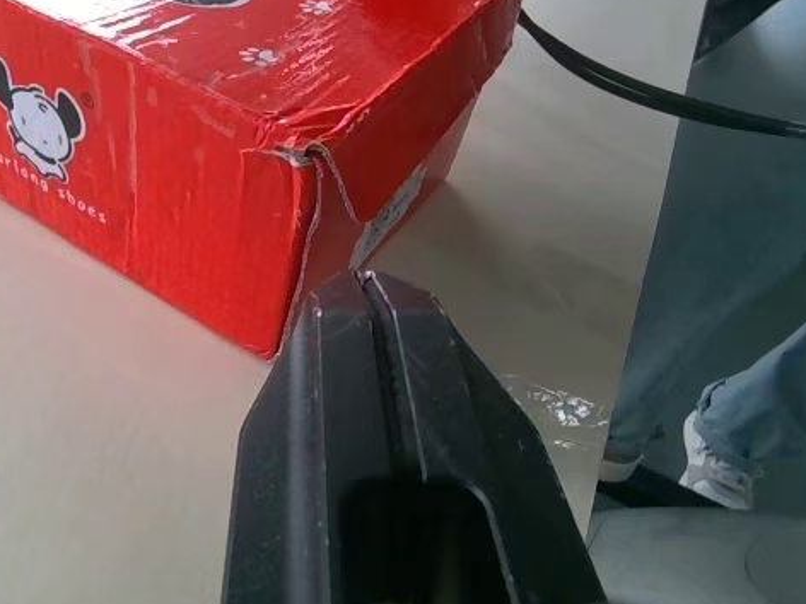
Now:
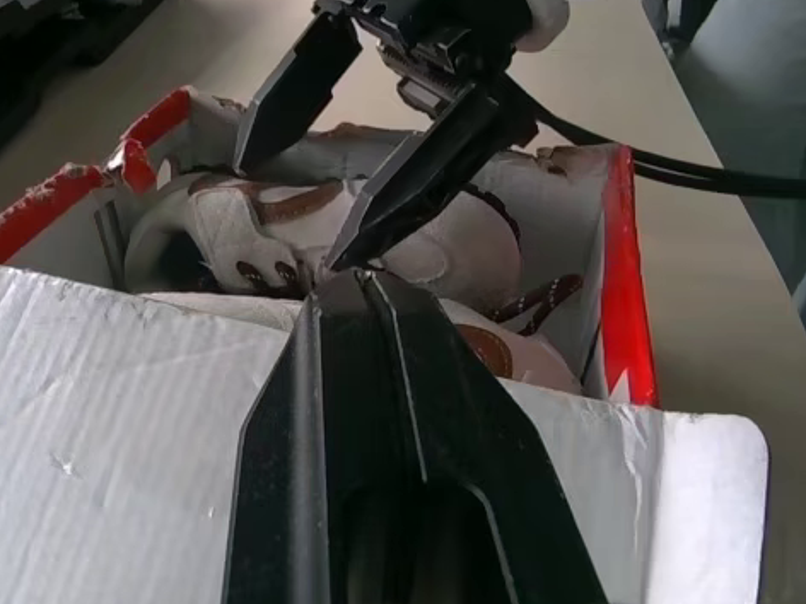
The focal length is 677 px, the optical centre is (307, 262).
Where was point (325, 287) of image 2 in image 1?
on the gripper
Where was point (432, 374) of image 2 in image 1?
on the gripper
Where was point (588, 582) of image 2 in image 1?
on the gripper
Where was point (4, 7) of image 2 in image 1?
out of view
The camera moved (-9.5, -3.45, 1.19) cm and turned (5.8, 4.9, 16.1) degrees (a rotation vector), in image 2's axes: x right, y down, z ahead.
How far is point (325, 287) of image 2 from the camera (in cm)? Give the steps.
Match in image 1: it moves with the camera, so can't triangulate
Estimated depth ≈ 8.8 cm
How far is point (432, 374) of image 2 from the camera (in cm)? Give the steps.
Match in image 1: it moves with the camera, so can't triangulate
Estimated depth ≈ 6.8 cm
